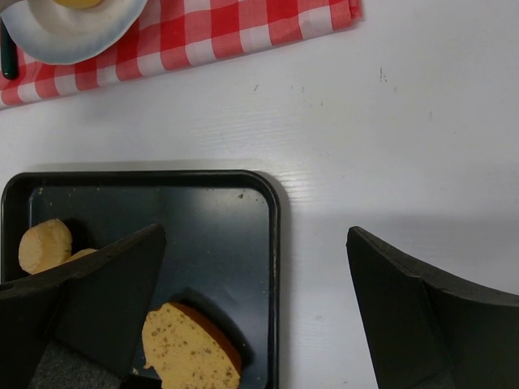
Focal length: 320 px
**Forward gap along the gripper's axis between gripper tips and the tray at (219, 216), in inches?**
4.2 in

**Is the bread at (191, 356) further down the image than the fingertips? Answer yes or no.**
yes

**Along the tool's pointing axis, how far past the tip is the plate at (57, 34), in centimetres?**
26.6 cm

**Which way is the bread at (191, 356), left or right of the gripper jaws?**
left

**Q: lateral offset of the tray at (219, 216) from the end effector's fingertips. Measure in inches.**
1.7 in to the left

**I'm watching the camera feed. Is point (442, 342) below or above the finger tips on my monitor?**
below

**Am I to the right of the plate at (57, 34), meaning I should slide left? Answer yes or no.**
yes

